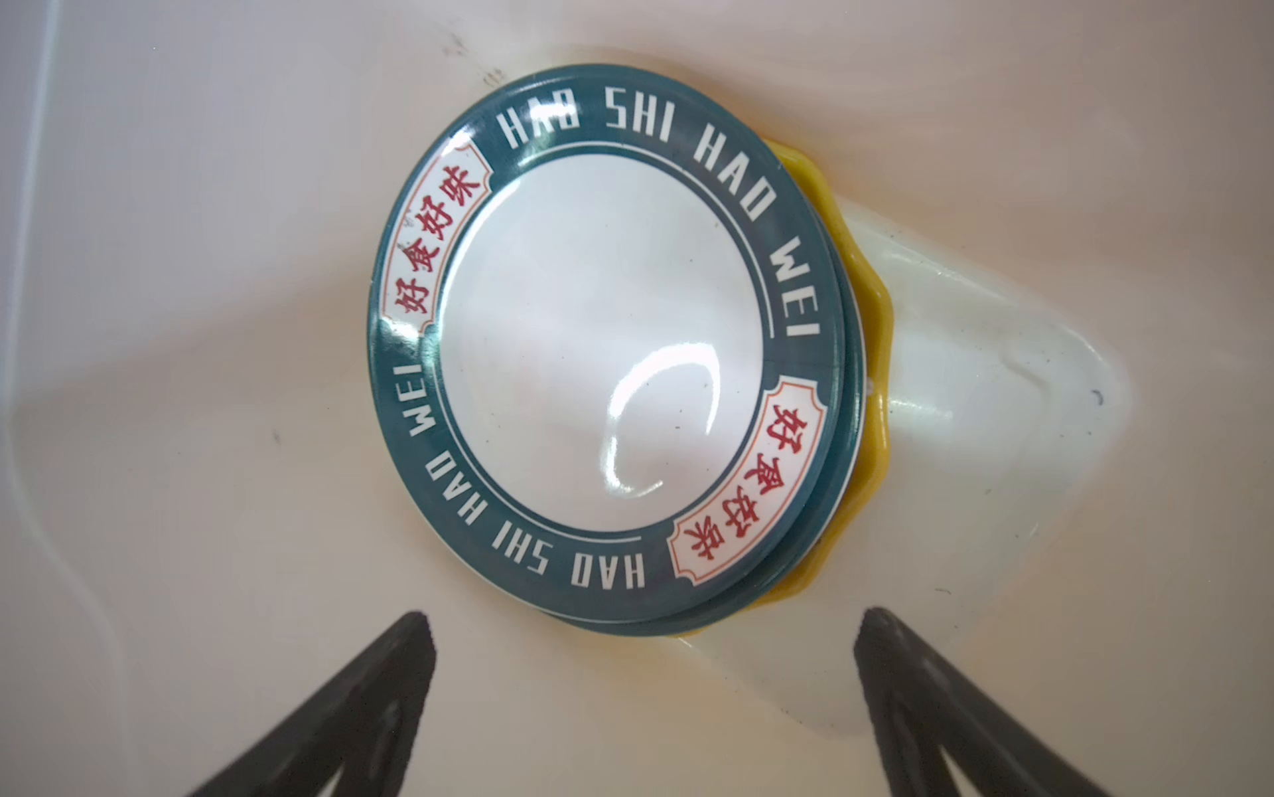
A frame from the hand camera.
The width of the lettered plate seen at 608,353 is 180mm.
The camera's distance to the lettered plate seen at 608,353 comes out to 166mm.
